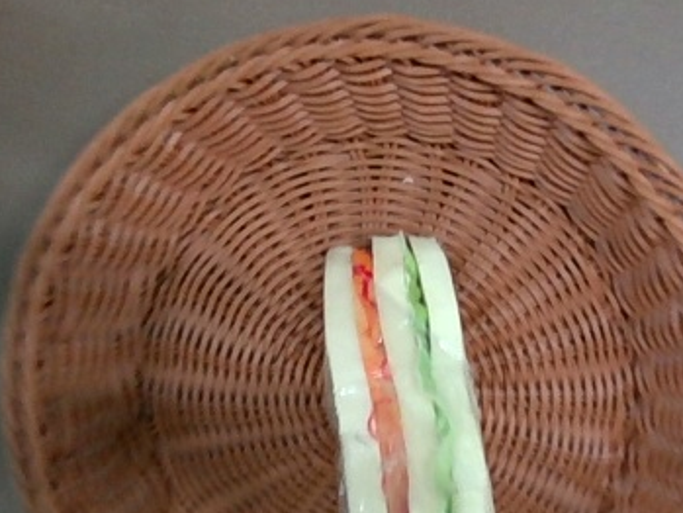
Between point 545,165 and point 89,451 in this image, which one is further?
point 89,451

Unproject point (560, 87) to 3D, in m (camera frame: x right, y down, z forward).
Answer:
(0.078, -0.060, 0.270)

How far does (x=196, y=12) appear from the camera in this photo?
1.139 ft

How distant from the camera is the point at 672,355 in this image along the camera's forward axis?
0.940ft

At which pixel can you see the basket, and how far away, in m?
(609, 263), 0.307 m

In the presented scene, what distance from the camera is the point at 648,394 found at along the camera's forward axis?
0.991 feet

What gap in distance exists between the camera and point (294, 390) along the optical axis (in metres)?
0.33

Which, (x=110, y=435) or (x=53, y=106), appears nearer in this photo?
(x=110, y=435)

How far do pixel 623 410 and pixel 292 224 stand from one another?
163 mm

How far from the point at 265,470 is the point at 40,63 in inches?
7.91

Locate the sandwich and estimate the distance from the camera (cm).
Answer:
(409, 439), 24.6 cm

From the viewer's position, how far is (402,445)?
245 millimetres

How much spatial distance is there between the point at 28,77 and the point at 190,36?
0.07m

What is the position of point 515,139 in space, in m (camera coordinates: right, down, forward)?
(0.068, -0.045, 0.295)

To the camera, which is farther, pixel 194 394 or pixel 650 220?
pixel 194 394

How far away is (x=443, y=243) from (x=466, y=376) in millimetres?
72

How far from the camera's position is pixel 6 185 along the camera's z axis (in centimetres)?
36.6

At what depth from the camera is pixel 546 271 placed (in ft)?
1.02

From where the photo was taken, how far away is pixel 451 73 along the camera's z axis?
0.924 ft
